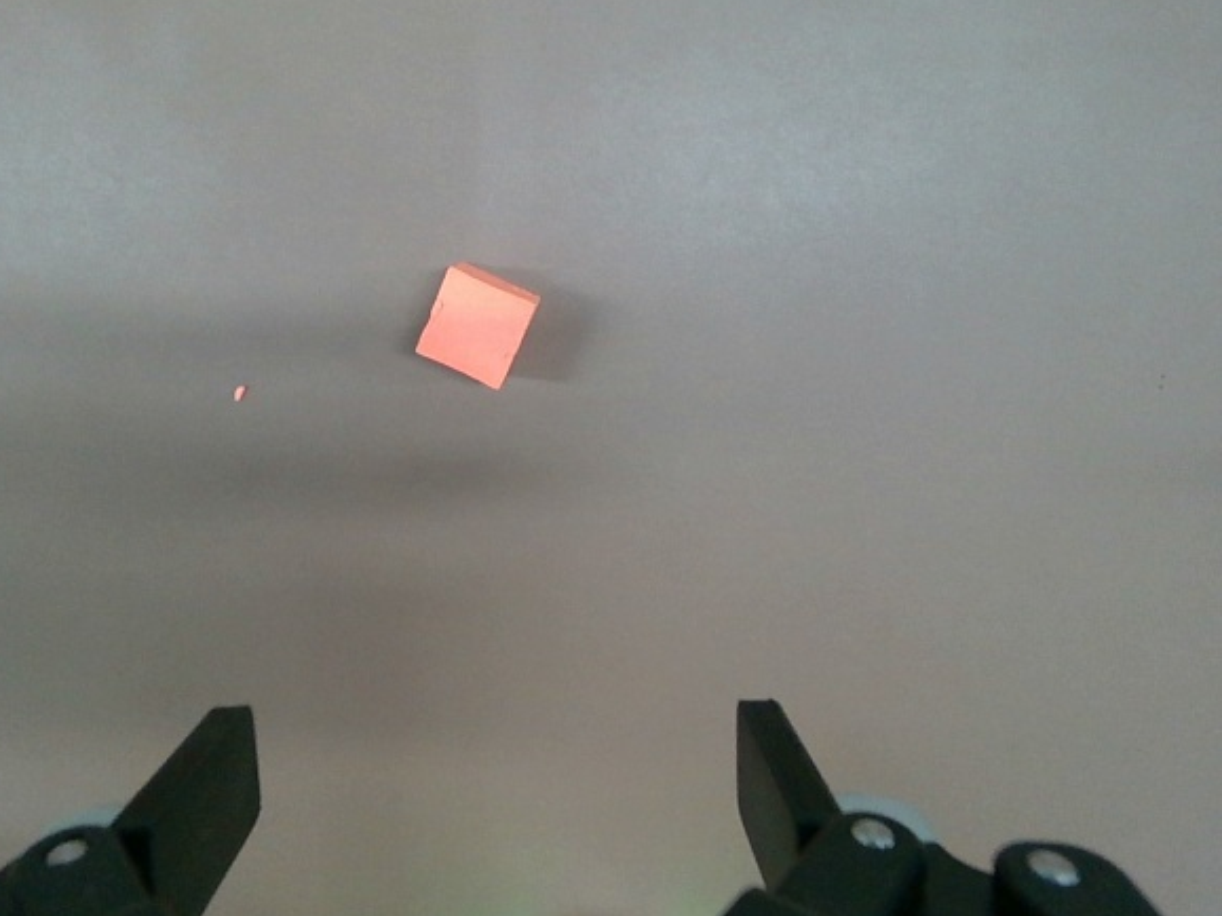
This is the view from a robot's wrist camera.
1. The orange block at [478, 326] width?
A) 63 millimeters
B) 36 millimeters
A
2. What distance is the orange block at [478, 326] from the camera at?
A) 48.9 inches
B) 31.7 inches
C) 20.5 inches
C
